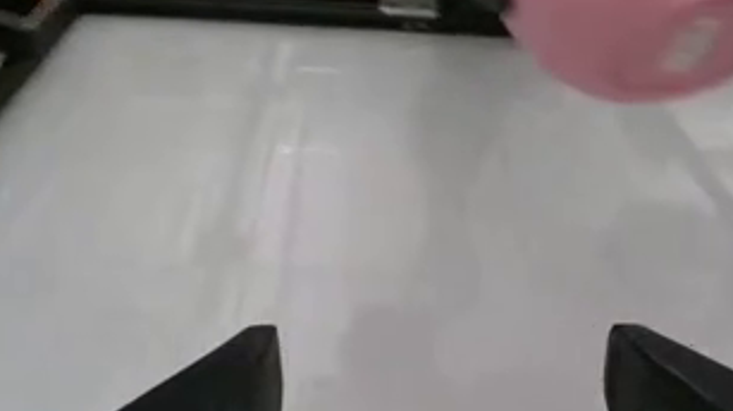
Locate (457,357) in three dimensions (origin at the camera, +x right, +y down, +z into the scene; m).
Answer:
(0.049, 0.081, 0.412)

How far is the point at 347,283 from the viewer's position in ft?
1.495

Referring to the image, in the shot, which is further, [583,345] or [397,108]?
[397,108]

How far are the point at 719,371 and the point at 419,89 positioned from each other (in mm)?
571

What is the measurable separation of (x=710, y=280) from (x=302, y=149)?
0.289 meters

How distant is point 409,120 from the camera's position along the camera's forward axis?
604mm

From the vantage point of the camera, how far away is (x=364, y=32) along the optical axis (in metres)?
0.728

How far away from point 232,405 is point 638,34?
27.8 centimetres

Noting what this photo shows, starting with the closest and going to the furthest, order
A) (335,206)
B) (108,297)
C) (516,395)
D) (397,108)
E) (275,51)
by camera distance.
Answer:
(516,395)
(108,297)
(335,206)
(397,108)
(275,51)

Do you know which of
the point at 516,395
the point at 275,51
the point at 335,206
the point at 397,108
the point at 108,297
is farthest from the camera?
the point at 275,51

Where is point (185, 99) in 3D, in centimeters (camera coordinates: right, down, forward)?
(-14.4, -8.4, 61.7)

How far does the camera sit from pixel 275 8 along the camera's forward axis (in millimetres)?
744

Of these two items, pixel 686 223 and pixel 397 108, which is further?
pixel 397 108

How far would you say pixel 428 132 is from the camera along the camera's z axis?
1.943 ft

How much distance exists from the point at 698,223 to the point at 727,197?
0.043 m

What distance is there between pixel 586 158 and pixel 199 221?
284 millimetres

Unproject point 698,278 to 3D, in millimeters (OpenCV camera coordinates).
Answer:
(205, 45, 471)

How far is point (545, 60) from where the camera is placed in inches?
13.90

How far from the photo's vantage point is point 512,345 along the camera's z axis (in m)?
0.421

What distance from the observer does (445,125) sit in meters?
0.603

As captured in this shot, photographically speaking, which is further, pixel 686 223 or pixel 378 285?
pixel 686 223

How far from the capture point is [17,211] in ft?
1.626
